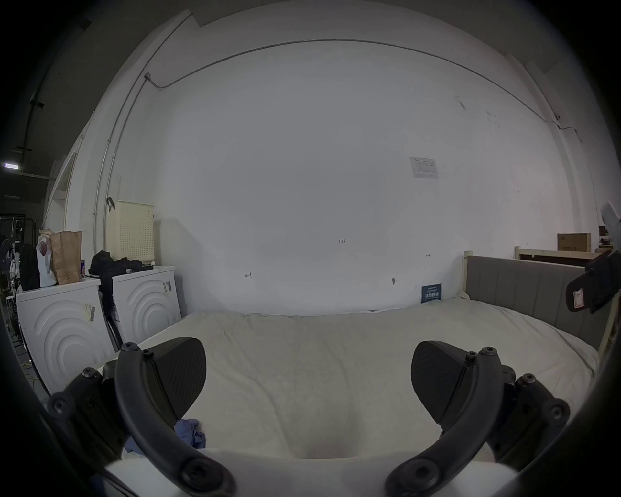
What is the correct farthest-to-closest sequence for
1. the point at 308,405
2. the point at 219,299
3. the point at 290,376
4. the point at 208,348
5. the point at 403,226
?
1. the point at 219,299
2. the point at 403,226
3. the point at 208,348
4. the point at 290,376
5. the point at 308,405

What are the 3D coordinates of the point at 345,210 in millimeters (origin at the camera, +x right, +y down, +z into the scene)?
(226, -251, 1154)

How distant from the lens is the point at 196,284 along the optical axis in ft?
4.101

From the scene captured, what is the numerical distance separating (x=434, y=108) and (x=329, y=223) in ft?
4.793

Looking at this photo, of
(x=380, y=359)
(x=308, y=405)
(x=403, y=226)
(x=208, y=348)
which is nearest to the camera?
(x=308, y=405)

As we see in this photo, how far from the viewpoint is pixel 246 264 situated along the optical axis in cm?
121.0

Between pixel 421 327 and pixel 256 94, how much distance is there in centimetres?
203.9

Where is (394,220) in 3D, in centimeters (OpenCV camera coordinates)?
(55.4, -19.0, 113.3)

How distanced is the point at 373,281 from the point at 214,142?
1.614 meters

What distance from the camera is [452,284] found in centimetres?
110.2

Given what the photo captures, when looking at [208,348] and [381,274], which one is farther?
[381,274]

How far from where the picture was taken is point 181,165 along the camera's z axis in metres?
1.236

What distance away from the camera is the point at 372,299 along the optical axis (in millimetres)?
1151

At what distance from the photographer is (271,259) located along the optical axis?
1195mm

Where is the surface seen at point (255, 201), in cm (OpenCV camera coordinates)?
(-37.8, -32.6, 119.4)

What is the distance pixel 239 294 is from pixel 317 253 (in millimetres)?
623

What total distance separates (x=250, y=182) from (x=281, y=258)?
1.897ft

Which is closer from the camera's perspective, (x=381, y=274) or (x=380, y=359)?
(x=380, y=359)

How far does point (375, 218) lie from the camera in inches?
44.95

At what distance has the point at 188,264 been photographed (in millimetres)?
1253

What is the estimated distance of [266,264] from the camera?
1198mm

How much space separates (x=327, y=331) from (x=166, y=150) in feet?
6.722
